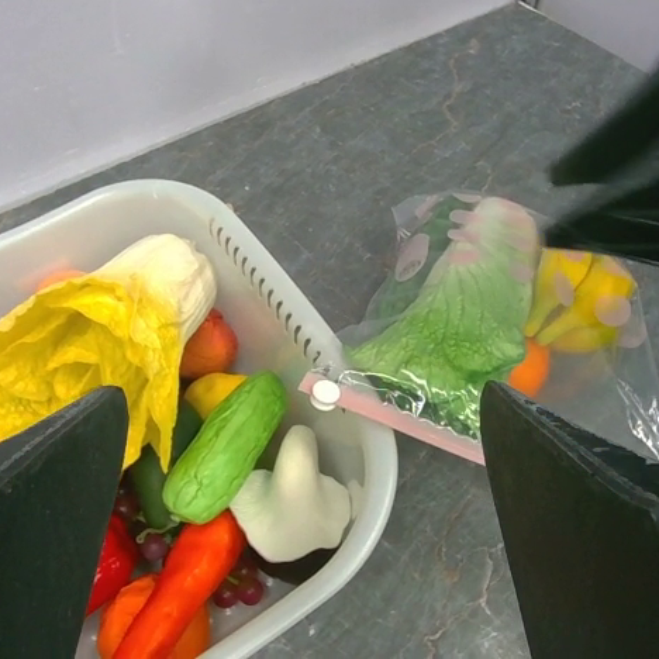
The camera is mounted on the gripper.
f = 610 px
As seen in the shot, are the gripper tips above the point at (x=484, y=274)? No.
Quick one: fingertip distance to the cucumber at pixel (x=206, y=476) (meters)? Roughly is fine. 0.25 m.
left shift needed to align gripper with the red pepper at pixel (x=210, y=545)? Yes.
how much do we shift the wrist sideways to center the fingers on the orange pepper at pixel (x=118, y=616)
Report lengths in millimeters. Left 116 mm.
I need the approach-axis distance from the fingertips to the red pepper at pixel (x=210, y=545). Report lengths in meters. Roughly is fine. 0.05 m.
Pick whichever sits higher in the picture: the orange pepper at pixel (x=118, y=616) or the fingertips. The fingertips.
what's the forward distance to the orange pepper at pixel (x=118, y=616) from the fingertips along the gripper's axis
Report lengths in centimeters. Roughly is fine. 2 cm.
